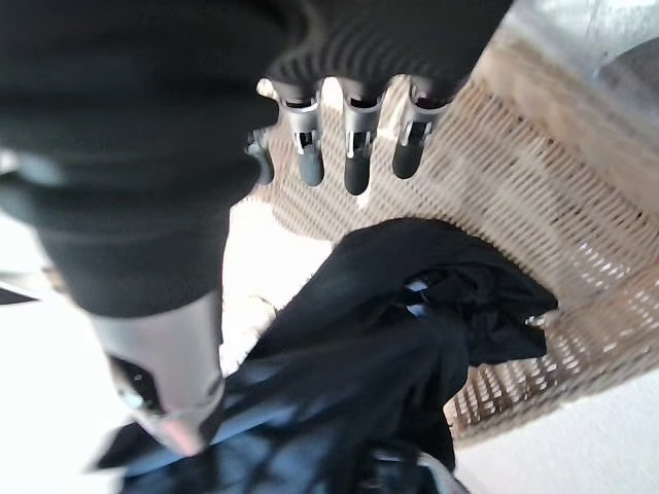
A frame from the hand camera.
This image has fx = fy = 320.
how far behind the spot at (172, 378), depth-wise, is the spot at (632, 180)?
about 12.4 centimetres
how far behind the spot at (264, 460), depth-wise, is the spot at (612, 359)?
about 4.2 centimetres
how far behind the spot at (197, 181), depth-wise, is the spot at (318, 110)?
about 7.9 centimetres
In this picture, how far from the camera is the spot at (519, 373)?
about 25.7 centimetres
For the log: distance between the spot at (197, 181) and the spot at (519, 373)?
about 29.0 centimetres
